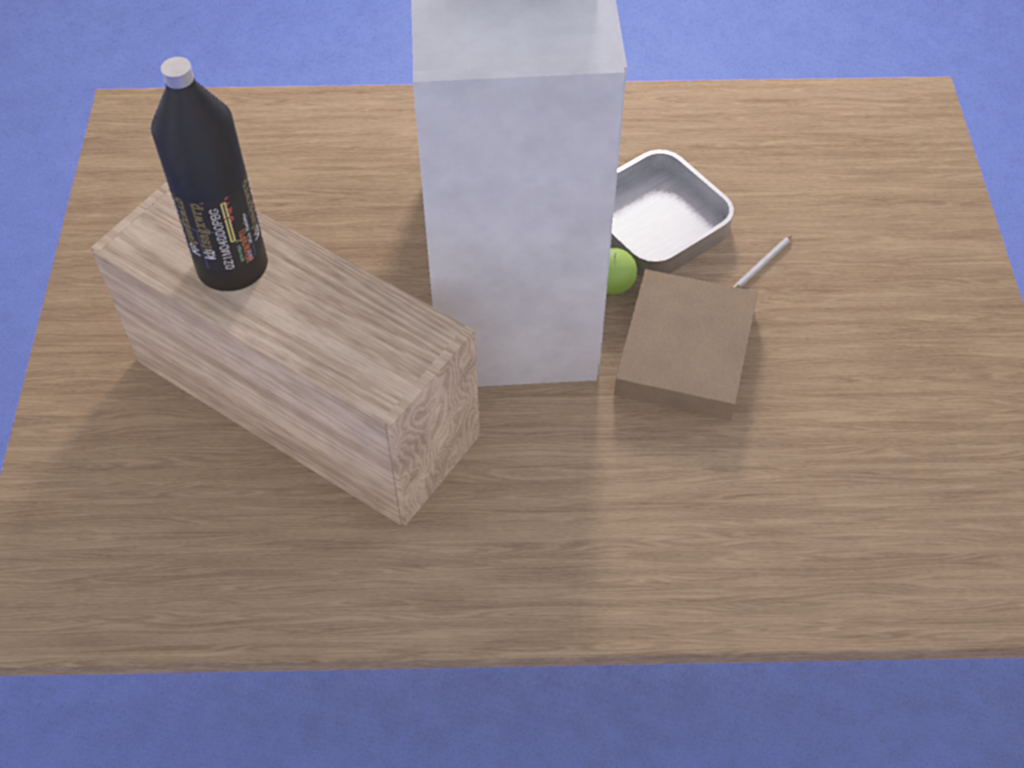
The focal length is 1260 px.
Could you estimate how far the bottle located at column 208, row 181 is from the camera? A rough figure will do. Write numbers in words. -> One hundred thirty-seven centimetres
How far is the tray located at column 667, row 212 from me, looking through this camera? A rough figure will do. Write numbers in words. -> One hundred ninety centimetres
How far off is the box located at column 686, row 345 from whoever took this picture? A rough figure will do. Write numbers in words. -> One hundred seventy-one centimetres
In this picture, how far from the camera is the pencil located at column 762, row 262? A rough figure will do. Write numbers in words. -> One hundred eighty-four centimetres
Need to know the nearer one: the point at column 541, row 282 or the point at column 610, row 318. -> The point at column 541, row 282
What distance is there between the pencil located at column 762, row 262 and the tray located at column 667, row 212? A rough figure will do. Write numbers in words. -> Seventeen centimetres
